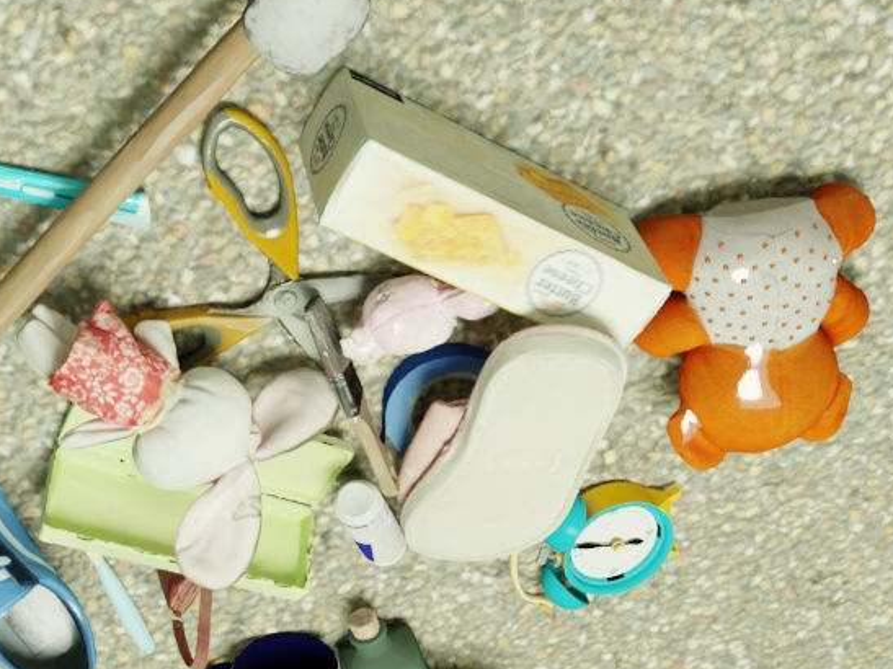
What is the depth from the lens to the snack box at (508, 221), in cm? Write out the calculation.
Edge pixels: (301, 130), (658, 311)
Real size across the view ~ 23.1 cm
Size in the image = sqrt((658 - 301)**2 + (311 - 130)**2) = 400 px
Focal length ~ 1500 px
Depth = focal length * real size / size in the image = 1500 * 23.1 / 400 = 86.6 cm
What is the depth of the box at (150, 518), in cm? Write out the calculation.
Edge pixels: (50, 460), (316, 520)
Real size across the view ~ 18.0 cm
Size in the image = sqrt((316 - 50)**2 + (520 - 460)**2) = 273 px
Depth = focal length * real size / size in the image = 1500 * 18.0 / 273 = 98.9 cm
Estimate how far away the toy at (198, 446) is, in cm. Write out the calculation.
Edge pixels: (38, 306), (294, 451)
Real size across the view ~ 17.7 cm
Size in the image = sqrt((294 - 38)**2 + (451 - 306)**2) = 294 px
Depth = focal length * real size / size in the image = 1500 * 17.7 / 294 = 90.3 cm
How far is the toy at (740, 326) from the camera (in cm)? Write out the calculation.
Edge pixels: (755, 198), (755, 453)
Real size across the view ~ 16.3 cm
Size in the image = 453 - 198 = 255 px
Depth = focal length * real size / size in the image = 1500 * 16.3 / 255 = 95.9 cm
